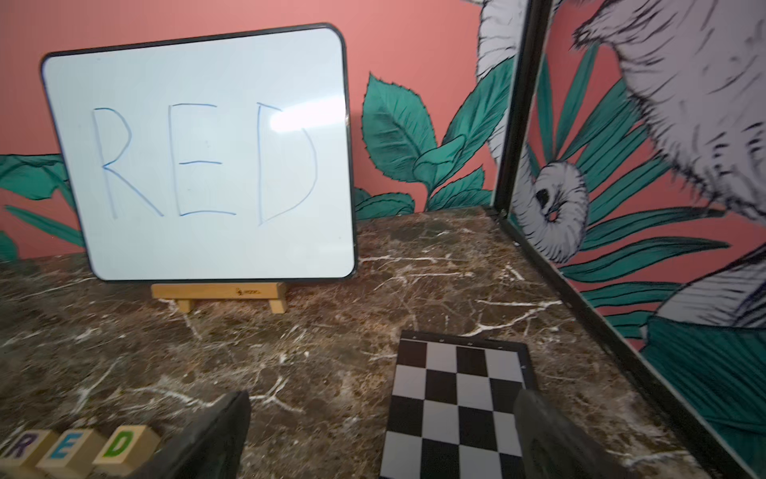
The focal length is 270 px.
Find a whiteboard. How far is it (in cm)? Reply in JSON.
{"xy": [203, 128], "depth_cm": 35.3}
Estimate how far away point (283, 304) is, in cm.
41.3
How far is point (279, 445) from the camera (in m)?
0.27
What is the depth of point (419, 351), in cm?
31.3
